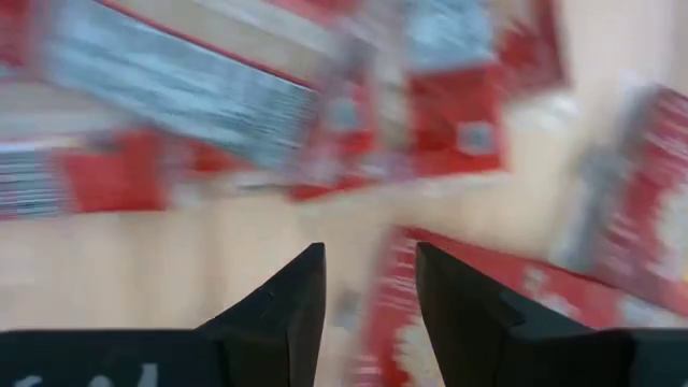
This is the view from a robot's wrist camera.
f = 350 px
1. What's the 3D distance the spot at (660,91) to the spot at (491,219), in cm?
Approx. 11.5 centimetres.
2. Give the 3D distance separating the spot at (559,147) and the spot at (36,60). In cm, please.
Approx. 25.3 centimetres.
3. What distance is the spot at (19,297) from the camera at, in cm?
Approx. 18.0 centimetres.
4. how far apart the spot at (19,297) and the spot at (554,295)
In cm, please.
Approx. 28.0 centimetres.
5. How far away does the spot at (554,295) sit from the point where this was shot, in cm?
Approx. 18.2 centimetres.
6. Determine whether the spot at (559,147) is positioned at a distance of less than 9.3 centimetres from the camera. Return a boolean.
False
